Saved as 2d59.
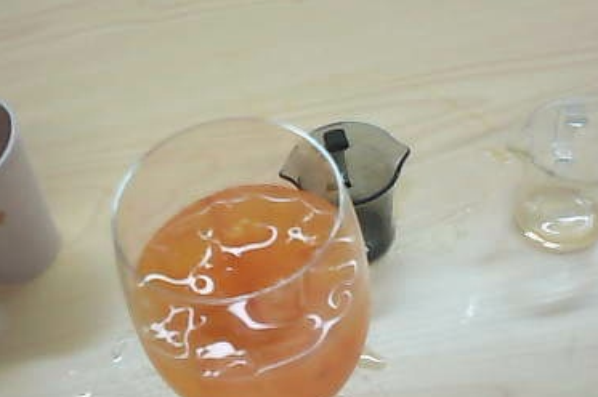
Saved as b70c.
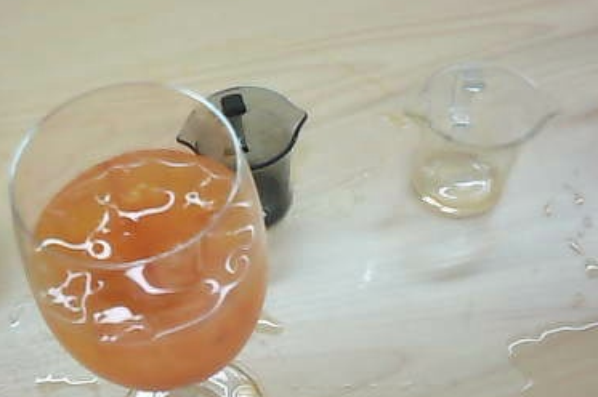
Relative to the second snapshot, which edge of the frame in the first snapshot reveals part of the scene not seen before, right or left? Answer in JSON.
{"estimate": "left"}
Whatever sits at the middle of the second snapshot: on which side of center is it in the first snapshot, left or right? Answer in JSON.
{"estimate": "right"}
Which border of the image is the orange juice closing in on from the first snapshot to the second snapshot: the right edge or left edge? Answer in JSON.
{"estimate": "left edge"}
